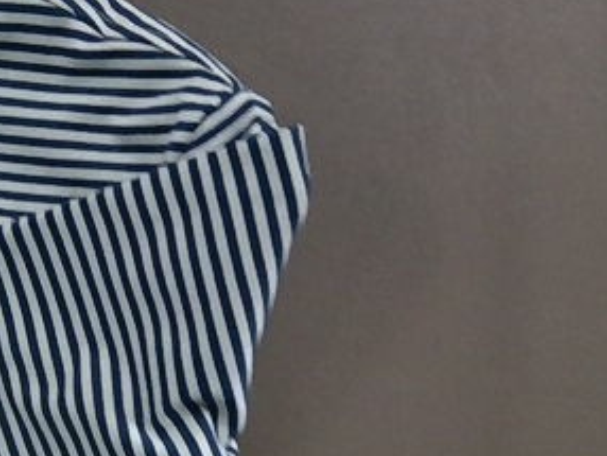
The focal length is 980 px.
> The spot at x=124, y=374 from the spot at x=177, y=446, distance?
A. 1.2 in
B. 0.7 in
A
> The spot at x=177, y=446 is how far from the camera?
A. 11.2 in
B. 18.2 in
A
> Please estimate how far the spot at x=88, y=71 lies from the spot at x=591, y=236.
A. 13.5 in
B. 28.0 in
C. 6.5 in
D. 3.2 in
C
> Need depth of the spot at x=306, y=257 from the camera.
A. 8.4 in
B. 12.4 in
B
